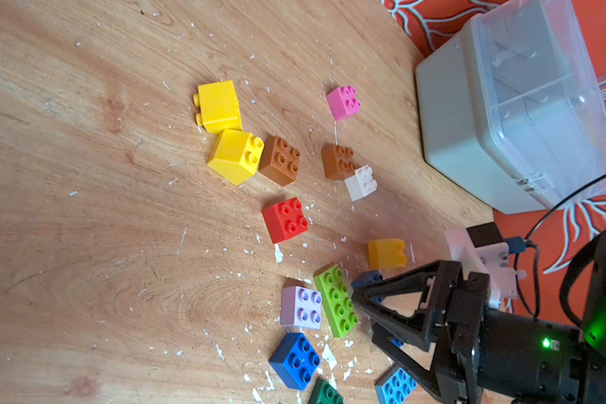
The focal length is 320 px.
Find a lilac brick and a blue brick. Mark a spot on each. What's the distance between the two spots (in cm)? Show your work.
Lilac brick: pixel (300, 311), depth ≈ 28.8 cm
Blue brick: pixel (293, 361), depth ≈ 27.0 cm
Gap across the image ≈ 3.6 cm
Depth gap = 28.8 - 27.0 = 1.8 cm
Straight-line distance = √(gap across the image² + depth gap²) = √(3.6² + 1.8²) = 4.0 cm
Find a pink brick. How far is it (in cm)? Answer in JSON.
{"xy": [342, 98], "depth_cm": 39.0}
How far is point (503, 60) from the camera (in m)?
0.47
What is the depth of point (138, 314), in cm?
21.5
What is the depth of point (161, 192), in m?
0.24
